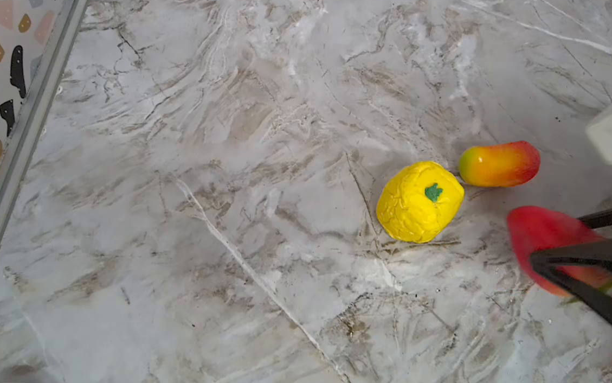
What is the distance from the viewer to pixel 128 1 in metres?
0.45

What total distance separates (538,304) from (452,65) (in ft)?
0.88

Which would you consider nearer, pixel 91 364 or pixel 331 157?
pixel 91 364

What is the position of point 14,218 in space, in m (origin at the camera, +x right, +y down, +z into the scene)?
(-0.279, 0.024, 0.317)

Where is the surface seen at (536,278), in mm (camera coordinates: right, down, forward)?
(188, 69, 321)

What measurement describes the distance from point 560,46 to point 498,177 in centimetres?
24.4

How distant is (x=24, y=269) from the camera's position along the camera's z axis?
300mm

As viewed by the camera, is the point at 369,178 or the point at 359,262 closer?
the point at 359,262

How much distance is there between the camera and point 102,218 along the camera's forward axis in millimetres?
330

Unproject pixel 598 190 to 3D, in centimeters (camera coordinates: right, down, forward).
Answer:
(30.6, 0.1, 42.4)

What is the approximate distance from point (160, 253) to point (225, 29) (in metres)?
0.27

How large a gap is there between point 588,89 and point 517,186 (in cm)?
17.4

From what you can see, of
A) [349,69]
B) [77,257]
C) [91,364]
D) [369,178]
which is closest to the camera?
[91,364]

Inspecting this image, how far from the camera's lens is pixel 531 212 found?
316mm

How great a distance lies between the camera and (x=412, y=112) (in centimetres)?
43.4

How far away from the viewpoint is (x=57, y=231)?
31.8 cm

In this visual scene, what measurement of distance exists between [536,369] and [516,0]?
44.1cm

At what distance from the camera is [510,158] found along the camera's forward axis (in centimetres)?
37.5

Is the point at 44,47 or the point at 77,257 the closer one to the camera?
the point at 77,257

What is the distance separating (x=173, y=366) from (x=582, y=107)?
0.52 metres

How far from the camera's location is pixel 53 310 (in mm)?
290

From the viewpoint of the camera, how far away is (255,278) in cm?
32.9

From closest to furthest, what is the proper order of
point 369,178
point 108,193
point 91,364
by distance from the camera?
point 91,364
point 108,193
point 369,178
